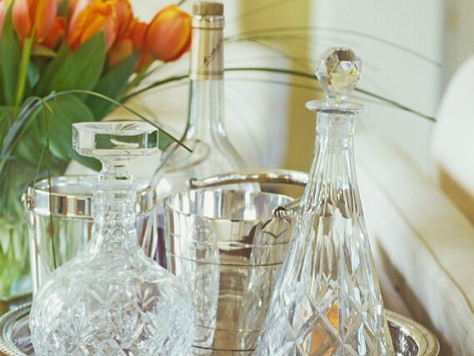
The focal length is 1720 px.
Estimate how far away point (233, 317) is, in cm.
160.7
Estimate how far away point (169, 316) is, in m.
1.514
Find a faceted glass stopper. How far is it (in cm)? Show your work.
Location: (113, 140)
Endpoints: (72, 140), (157, 139)
Apparent size = √((157 - 72)² + (140 - 139)²) = 85 px
Actual size ≈ 7.7 cm
Distance = focal length × actual size / apparent size = 1720 × 7.7 / 85 = 155.8 cm
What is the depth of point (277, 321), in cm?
152.5
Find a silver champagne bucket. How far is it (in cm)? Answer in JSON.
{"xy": [228, 262], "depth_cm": 159.7}
